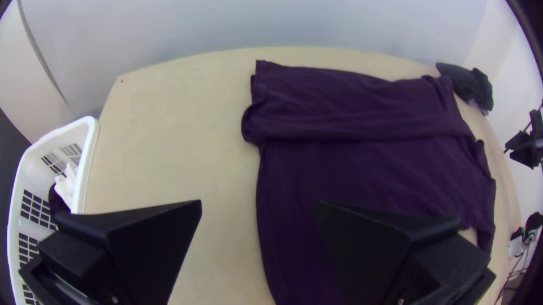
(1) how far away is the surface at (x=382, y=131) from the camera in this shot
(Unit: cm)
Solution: Around 23.6 centimeters
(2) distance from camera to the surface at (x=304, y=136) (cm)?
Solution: Around 22.5 centimeters
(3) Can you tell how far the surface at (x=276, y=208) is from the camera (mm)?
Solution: Around 197 millimeters
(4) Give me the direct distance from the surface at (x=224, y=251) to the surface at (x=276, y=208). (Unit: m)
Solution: Around 0.070 meters
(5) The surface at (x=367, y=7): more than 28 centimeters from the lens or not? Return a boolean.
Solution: True
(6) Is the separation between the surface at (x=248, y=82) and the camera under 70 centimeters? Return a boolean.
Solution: True
